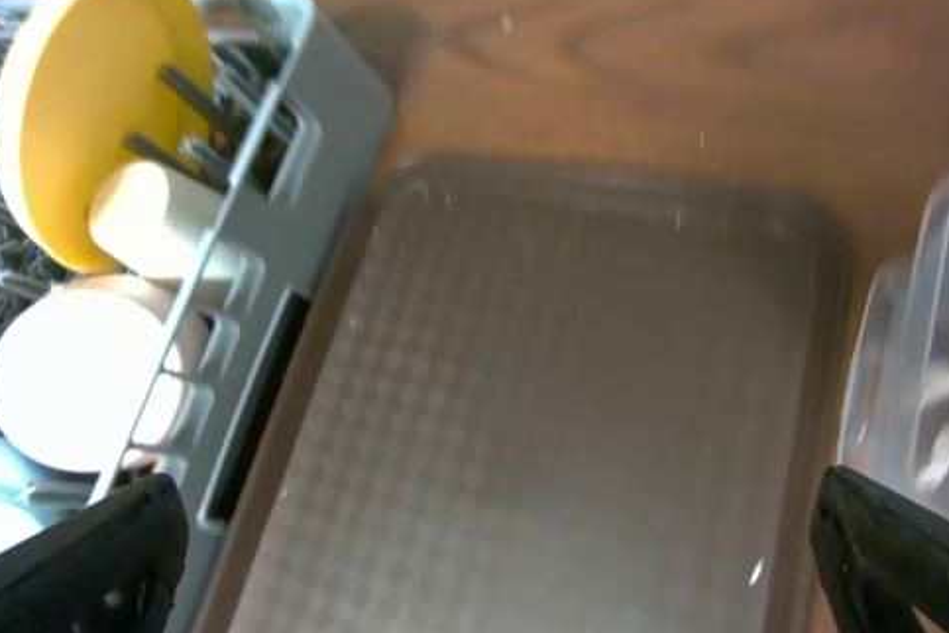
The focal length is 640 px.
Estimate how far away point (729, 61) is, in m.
0.39
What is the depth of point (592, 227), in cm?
38.2
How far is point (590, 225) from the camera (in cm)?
38.2
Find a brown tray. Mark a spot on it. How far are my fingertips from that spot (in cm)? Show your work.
Where the fingertips would meet: pixel (483, 528), depth ≈ 9.5 cm
Brown tray: pixel (562, 382), depth ≈ 35.5 cm
Forward = object depth - fingertip depth = 35.5 - 9.5 = 26.0 cm
Right of the fingertips ≈ 4.3 cm
Down from the fingertips ≈ 1.4 cm
Distance = √(forward² + right² + down²) = √(26.0² + 4.3² + 1.4²) = 26.4 cm
